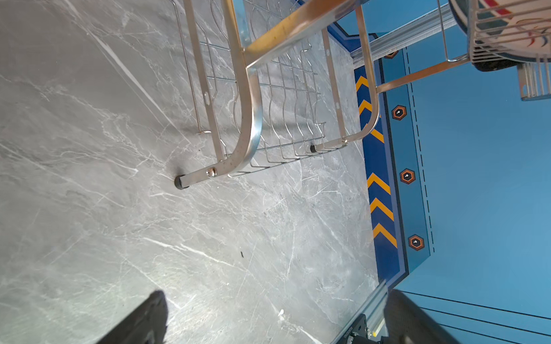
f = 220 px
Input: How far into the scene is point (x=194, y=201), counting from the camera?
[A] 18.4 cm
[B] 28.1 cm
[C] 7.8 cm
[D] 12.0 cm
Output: B
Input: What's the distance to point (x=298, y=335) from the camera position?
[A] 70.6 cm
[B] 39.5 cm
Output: B
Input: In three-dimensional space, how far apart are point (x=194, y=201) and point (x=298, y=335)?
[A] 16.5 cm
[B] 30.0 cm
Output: B
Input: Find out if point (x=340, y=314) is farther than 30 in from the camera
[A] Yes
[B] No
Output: B
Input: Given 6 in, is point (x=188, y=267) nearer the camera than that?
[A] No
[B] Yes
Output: A
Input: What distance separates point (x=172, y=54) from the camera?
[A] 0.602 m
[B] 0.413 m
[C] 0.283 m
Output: C
